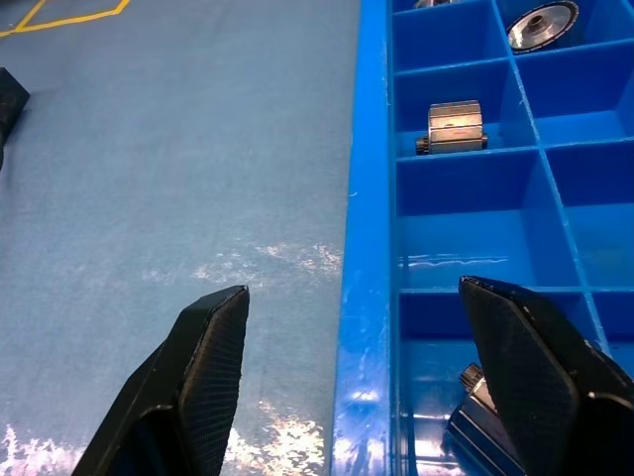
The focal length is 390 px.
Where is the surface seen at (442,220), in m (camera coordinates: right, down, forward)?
(0.056, -0.010, 0.178)

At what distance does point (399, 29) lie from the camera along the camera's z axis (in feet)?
0.73

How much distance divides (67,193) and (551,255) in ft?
0.94

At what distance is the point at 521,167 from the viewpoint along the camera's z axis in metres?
0.15

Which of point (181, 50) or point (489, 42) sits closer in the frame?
point (489, 42)

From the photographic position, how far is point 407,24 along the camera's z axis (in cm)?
22.1

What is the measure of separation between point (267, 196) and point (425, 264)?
3.88 inches

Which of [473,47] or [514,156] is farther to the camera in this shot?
[473,47]

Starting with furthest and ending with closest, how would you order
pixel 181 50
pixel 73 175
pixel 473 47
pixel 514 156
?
pixel 181 50 → pixel 73 175 → pixel 473 47 → pixel 514 156

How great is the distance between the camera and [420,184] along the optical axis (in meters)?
0.17

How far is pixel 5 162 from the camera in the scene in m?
0.30

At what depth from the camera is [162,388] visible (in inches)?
2.52

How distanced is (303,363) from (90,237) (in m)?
0.16

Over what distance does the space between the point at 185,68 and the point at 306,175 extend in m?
0.18

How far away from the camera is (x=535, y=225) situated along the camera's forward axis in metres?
0.15

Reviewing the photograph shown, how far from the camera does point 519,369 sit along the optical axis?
0.08m

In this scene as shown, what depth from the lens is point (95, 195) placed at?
0.845ft

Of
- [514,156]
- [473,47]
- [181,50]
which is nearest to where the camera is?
[514,156]

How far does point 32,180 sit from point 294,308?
0.24 metres

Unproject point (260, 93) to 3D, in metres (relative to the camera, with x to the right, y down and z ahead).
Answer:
(-0.042, -0.107, 0.280)

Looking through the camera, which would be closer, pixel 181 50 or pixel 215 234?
pixel 215 234

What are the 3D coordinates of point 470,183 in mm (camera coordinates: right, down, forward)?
(63, -24, 161)

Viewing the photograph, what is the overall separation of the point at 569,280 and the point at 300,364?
0.341 feet
